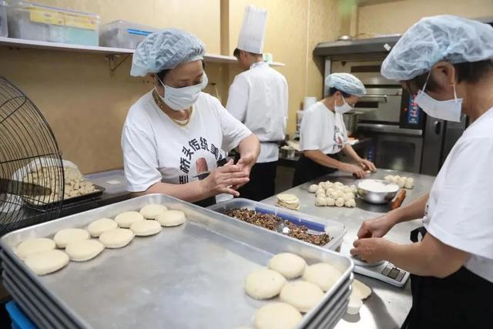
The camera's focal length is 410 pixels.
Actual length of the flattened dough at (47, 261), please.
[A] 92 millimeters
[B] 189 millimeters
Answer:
[A] 92 millimeters
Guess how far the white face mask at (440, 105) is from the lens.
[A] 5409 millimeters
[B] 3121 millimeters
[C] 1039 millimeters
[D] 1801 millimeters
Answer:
[C] 1039 millimeters
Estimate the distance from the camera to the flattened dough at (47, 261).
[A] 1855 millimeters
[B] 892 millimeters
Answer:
[B] 892 millimeters
